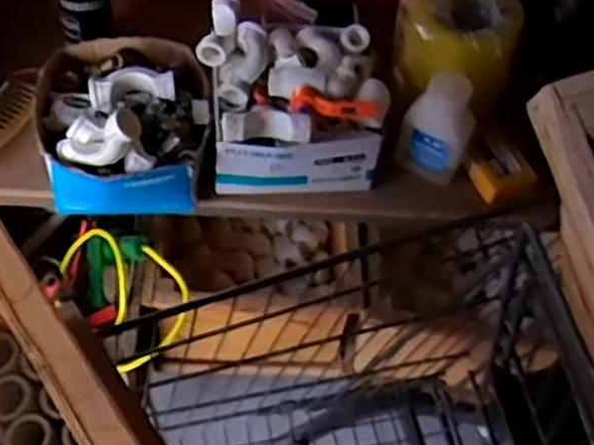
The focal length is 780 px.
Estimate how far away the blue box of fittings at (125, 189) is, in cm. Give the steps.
Edge pixels: (123, 37), (123, 215)
Real size ~ 21.4 cm
Size in the image = 215 - 37 = 178 px
Depth = focal length * real size / size in the image = 780 * 21.4 / 178 = 93.8 cm
